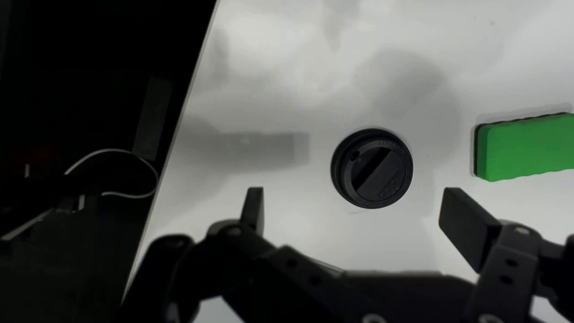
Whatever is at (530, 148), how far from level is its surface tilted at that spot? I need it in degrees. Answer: ~4°
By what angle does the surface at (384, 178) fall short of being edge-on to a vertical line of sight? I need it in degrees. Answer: ~88°
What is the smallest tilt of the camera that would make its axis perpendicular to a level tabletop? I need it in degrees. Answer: ~16°
